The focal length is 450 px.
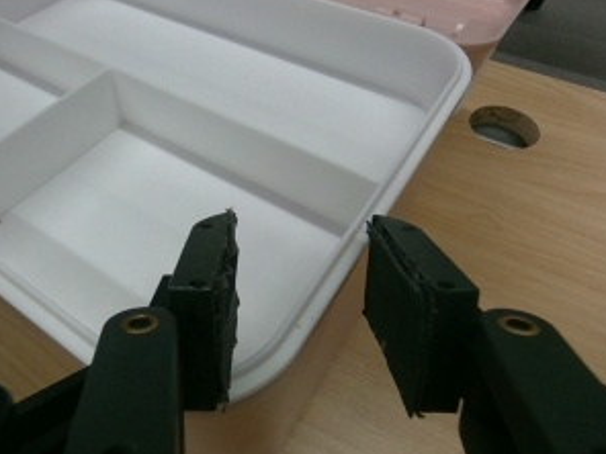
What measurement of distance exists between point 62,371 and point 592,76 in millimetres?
1607

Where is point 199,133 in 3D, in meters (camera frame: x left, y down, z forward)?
(0.035, -0.032, 0.149)

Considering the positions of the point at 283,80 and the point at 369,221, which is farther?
the point at 283,80

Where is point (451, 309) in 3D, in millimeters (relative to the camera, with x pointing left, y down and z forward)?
(-22, 12, 68)

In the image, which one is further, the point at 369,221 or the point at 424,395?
the point at 369,221

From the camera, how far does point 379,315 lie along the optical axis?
3.44 inches

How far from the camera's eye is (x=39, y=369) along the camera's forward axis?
0.681 feet

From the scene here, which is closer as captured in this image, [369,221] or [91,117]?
[369,221]

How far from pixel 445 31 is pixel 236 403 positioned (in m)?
0.248

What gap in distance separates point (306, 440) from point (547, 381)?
0.163m

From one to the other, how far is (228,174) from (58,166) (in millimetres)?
57

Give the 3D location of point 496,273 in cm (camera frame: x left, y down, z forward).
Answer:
(-10.7, 2.6, 25.8)

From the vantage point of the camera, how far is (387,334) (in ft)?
0.277

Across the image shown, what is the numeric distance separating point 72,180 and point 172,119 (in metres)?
0.040

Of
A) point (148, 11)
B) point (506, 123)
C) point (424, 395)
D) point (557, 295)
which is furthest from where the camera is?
point (506, 123)

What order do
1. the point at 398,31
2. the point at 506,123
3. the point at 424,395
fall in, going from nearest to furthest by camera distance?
the point at 424,395 < the point at 398,31 < the point at 506,123

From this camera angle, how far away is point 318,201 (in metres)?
0.132

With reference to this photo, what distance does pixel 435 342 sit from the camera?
6.9 centimetres

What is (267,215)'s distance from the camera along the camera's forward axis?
134mm

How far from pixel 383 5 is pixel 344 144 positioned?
16.0cm

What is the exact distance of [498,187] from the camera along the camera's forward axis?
0.300 m

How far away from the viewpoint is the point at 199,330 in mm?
67

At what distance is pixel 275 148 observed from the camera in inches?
5.18
